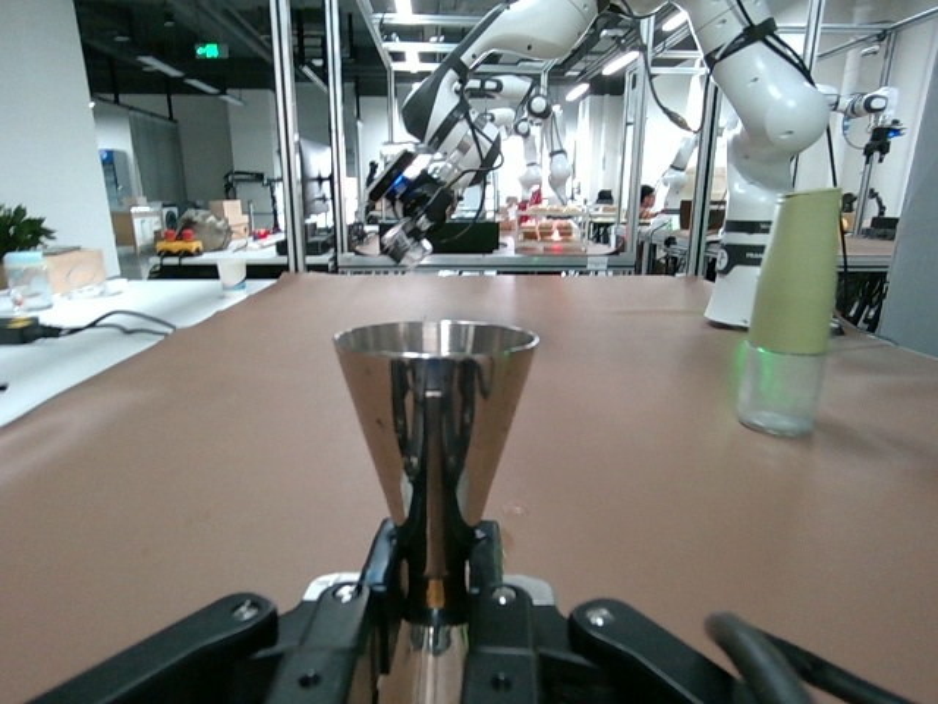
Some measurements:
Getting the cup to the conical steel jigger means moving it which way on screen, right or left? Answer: right
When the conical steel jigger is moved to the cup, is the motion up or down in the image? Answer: up
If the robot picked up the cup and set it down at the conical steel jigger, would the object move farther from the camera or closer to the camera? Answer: closer
